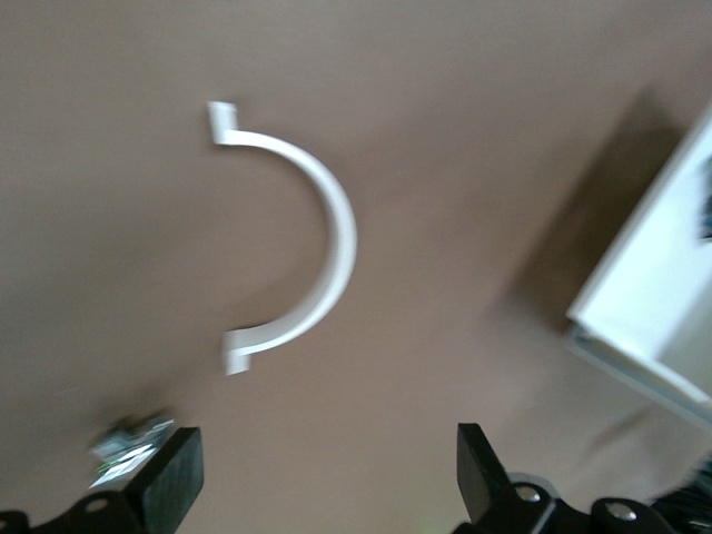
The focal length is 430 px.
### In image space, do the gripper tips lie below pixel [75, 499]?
no

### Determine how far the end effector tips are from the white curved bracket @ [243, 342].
185 millimeters

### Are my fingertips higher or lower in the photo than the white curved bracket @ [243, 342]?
lower

